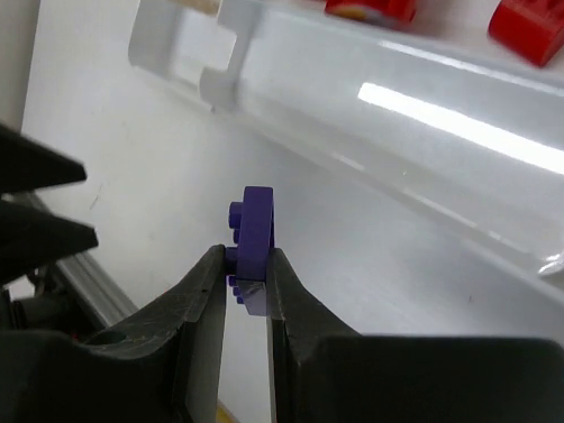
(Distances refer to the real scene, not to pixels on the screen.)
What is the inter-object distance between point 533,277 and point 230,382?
25.0 centimetres

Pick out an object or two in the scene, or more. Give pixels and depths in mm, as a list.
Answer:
- white tray (400, 81): 263 mm
- blue-purple lego (254, 236): 139 mm

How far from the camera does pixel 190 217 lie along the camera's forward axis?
0.400 meters

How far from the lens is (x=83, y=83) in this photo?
0.527 metres

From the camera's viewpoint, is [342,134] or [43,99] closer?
[342,134]

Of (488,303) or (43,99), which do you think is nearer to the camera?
(488,303)

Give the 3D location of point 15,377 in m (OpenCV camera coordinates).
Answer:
(-0.020, 0.012, 0.032)

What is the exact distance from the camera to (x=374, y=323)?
284 mm

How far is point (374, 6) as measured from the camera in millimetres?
221

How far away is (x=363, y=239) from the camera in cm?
28.7

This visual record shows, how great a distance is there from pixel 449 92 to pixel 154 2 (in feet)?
0.889

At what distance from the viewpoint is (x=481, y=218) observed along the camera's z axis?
23.7 centimetres

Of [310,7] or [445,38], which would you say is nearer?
[445,38]

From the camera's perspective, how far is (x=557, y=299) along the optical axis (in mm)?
219

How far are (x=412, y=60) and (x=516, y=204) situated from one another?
10.0 centimetres

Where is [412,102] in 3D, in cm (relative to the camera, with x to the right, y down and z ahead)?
(7.6, -6.4, 25.9)

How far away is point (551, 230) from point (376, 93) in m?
0.123

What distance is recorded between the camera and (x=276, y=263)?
0.124m
